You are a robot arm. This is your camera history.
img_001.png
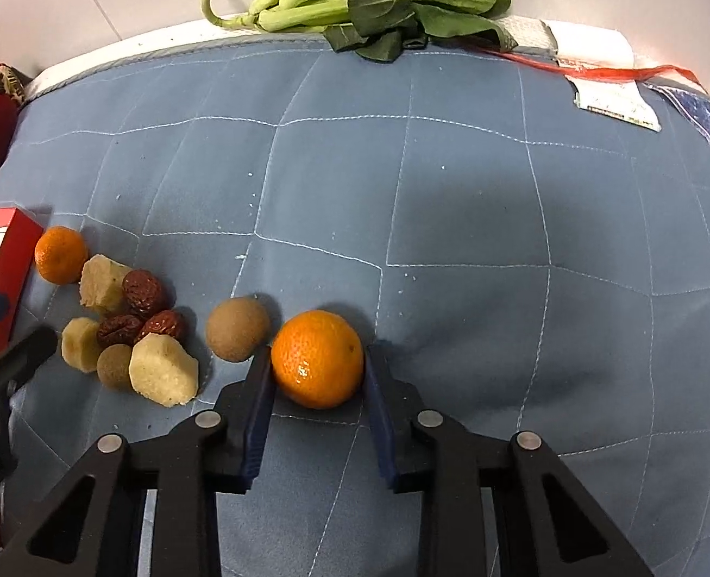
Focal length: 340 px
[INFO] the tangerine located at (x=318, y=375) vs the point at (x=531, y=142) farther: the point at (x=531, y=142)
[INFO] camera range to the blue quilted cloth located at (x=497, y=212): 5 in
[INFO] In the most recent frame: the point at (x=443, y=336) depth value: 5 in
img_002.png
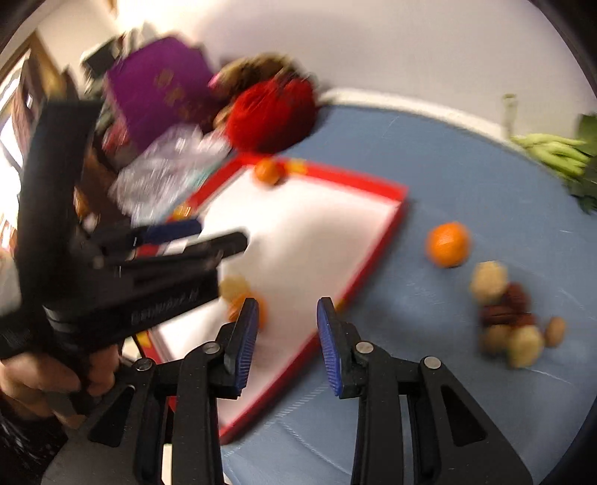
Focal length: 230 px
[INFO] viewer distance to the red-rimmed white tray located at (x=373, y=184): 8 in
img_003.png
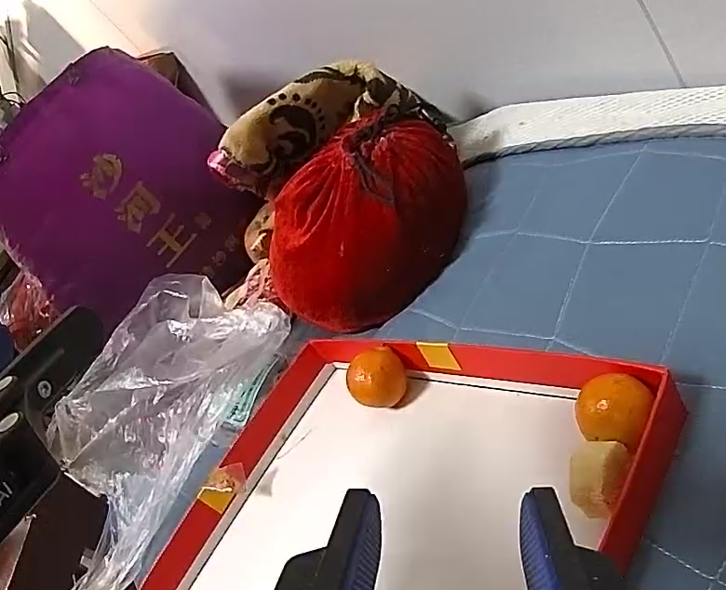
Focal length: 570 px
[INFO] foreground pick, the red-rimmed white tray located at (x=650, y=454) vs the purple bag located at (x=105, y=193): the red-rimmed white tray
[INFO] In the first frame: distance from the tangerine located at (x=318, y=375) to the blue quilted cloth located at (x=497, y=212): 4 in
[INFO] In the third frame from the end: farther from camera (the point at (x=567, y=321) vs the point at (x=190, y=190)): the point at (x=190, y=190)
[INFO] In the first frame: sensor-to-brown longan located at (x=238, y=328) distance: 5 in
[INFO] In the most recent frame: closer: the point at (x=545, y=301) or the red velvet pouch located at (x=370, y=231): the point at (x=545, y=301)
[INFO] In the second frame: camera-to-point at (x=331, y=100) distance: 15 in
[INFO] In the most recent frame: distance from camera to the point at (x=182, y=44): 30 in
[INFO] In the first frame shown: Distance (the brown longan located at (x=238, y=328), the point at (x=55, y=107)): 14 in
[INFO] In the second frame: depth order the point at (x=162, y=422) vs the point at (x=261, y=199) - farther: the point at (x=261, y=199)
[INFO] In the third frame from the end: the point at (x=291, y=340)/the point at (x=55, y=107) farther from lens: the point at (x=55, y=107)
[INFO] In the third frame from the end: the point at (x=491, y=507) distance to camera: 4 in
